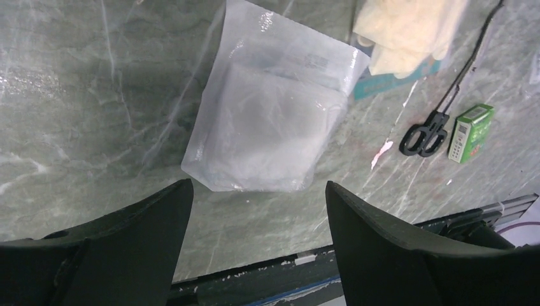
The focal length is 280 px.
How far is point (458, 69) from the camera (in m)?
0.235
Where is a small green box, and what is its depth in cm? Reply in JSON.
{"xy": [473, 122], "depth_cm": 26.5}
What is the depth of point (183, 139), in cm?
15.6
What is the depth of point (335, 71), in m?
0.174
